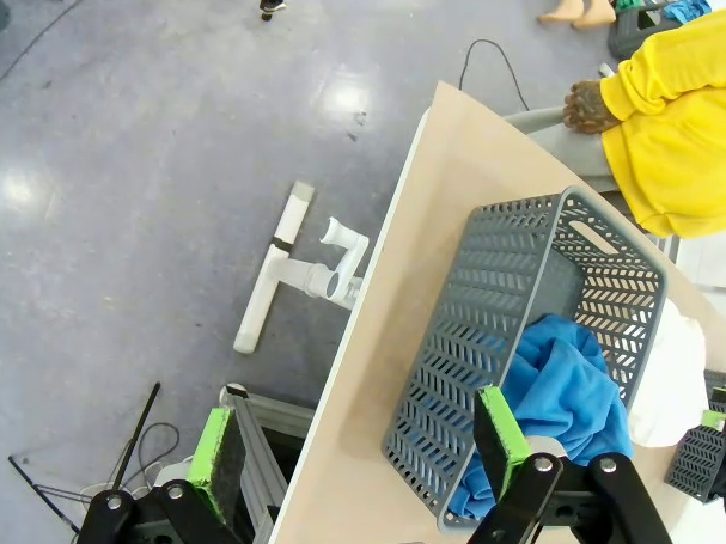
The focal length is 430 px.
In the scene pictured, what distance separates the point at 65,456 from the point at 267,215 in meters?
0.985

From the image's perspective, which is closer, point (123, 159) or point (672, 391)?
point (672, 391)

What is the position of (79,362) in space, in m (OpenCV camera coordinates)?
(-0.809, 0.256, 1.030)

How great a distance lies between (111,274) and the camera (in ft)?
3.458

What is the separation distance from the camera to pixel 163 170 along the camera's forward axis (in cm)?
108.5

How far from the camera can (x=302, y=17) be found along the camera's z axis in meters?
1.184

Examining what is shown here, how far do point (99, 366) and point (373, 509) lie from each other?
3.251ft

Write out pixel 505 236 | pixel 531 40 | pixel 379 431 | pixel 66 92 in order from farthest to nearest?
pixel 531 40 > pixel 66 92 > pixel 379 431 > pixel 505 236

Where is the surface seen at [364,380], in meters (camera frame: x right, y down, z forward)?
(0.001, 0.103, 0.401)

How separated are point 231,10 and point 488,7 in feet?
3.287

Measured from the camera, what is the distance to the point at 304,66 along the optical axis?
120.8cm

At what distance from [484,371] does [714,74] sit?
0.590m

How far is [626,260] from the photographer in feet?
1.345

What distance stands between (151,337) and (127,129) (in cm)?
58.7

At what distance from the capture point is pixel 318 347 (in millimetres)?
1310

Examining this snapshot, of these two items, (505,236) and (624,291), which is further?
(624,291)

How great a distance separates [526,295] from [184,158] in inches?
41.74

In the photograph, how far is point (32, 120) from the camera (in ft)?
2.987

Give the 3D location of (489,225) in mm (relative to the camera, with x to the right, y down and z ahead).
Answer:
(119, -44, 393)

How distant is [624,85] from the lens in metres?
0.599

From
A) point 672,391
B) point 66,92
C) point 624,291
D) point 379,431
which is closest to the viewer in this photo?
point 379,431

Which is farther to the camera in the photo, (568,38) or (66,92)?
(568,38)

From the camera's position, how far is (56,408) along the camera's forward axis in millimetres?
1004
